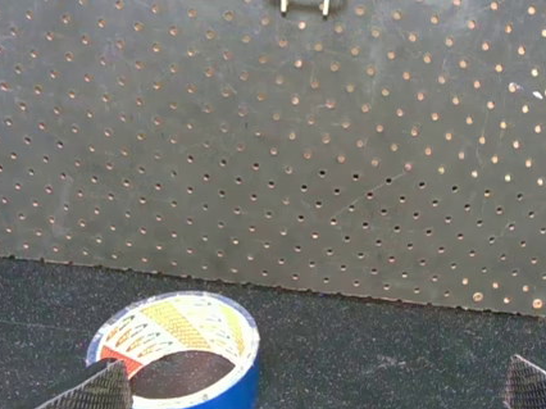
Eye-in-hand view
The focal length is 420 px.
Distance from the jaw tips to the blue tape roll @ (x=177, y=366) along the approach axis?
~5.2 inches
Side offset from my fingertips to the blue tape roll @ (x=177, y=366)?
left 3.8 inches
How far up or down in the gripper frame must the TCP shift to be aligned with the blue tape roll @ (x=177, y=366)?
down 5.4 inches
